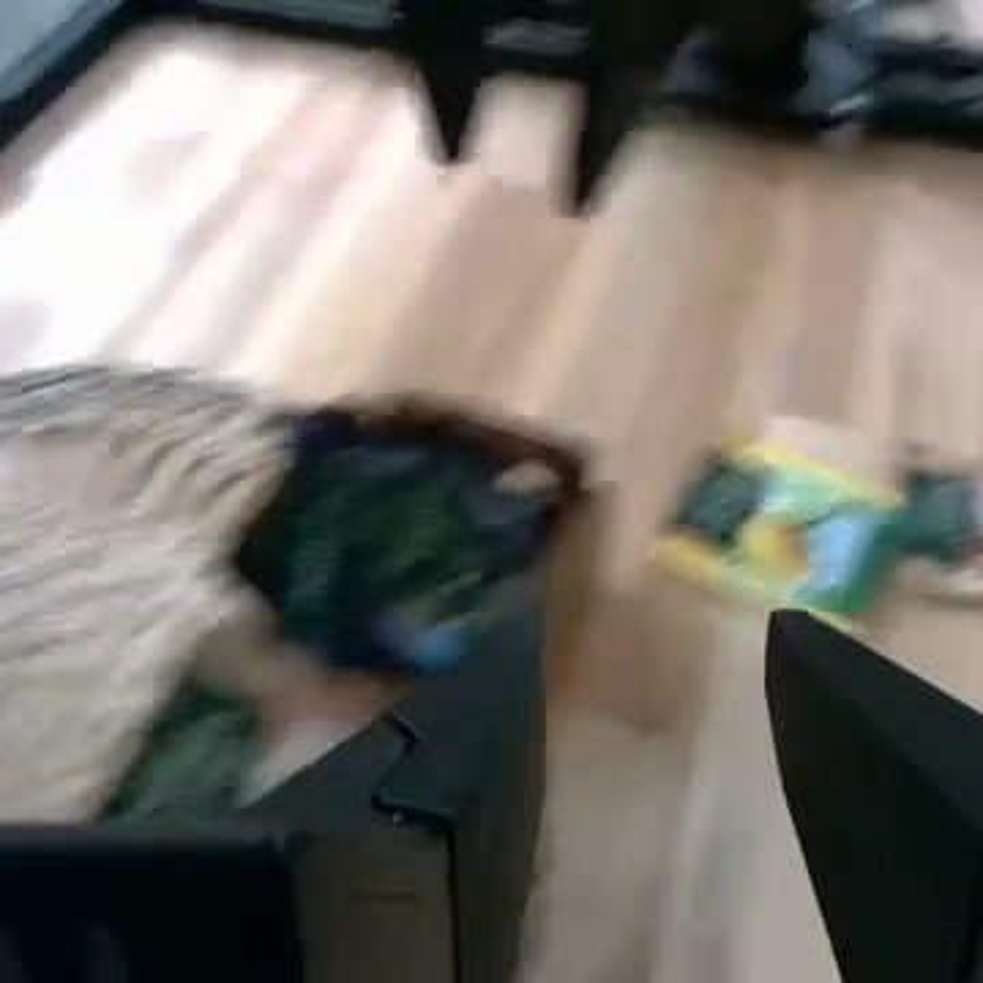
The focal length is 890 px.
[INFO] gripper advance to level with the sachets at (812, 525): 8 inches
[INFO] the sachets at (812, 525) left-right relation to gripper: right
